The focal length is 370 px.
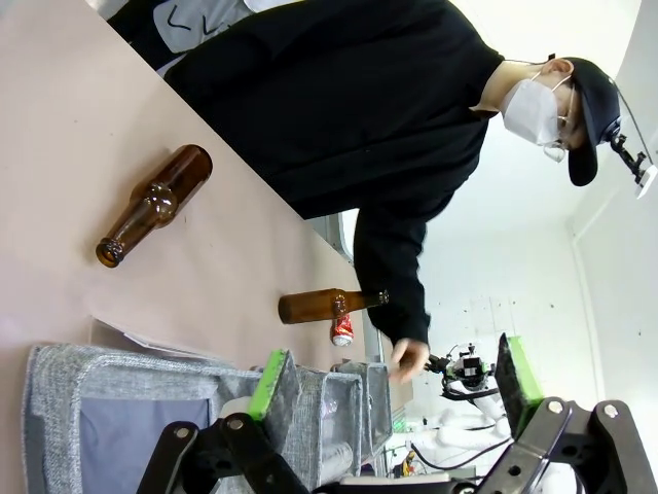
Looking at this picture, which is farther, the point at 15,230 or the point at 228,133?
the point at 228,133

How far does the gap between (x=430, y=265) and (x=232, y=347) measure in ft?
11.60

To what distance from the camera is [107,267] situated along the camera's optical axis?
292 mm

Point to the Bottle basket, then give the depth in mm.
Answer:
(155, 402), 333 mm

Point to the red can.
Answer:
(341, 329)

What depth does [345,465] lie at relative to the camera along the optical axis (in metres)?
0.63

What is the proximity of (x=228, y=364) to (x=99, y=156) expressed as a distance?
26.1cm

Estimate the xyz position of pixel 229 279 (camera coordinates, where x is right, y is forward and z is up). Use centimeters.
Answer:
(-14.3, 52.3, -3.9)

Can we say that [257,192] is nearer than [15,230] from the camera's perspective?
No

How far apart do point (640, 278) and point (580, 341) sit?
3.232 ft

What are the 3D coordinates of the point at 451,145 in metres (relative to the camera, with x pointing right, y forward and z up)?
(0.239, 0.679, 0.208)

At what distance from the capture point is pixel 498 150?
2.57 m

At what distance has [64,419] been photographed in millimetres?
174

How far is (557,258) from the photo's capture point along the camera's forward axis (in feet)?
10.74

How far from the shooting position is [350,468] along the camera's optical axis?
659 mm

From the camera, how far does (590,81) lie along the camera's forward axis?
509 mm

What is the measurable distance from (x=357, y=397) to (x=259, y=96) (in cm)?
60.8

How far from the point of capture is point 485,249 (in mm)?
3633
